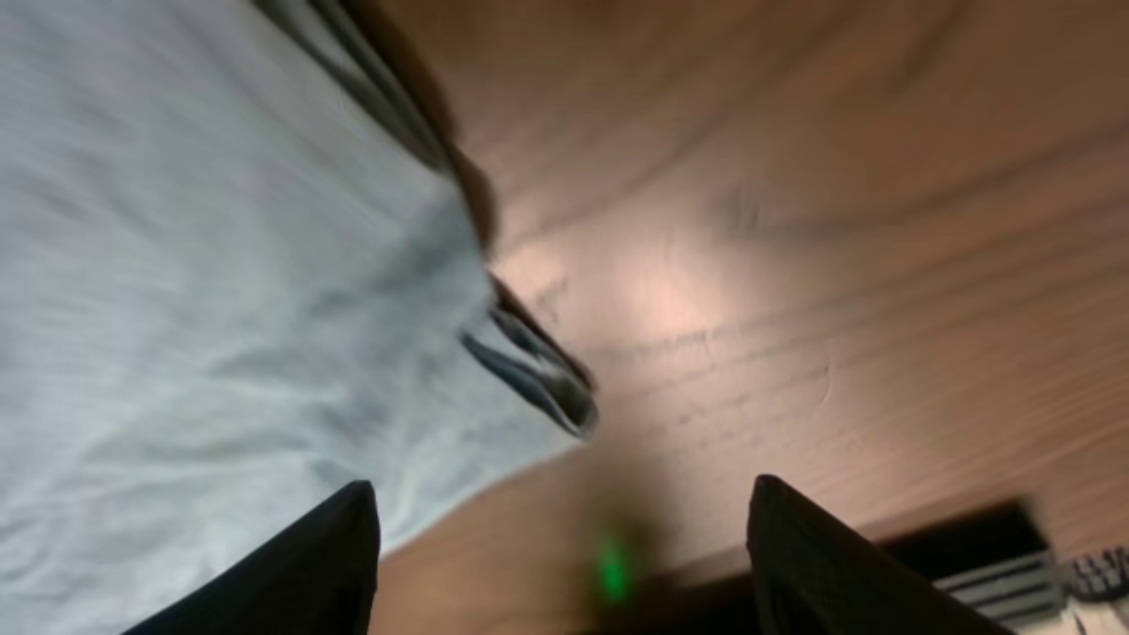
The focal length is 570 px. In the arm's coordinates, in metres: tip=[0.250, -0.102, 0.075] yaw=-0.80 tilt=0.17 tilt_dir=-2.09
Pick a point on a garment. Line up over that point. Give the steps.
Garment: at (249, 293)
Going straight down, the gripper lands at: (546, 262)
Gap right in the image ≈ -0.092 m
Gap up in the image ≈ -0.010 m
Image right, in the arm's axes = (cos(yaw), sin(yaw)) = (cos(-0.80), sin(-0.80)) = (0.697, -0.717)
Image up, in the arm's axes = (-sin(yaw), cos(yaw)) = (0.717, 0.697)
Move = gap right × image right + gap up × image up = -0.092 × (0.697, -0.717) + (-0.010) × (0.717, 0.697) = (-0.071, 0.059) m
Goal = tip + move = (0.250, -0.102) + (-0.071, 0.059) = (0.179, -0.043) m
Length of the move = √((-0.071)² + 0.059²) = 0.092 m
Lined up already (within 0.02 m)? 0.092 ≥ 0.02, so no
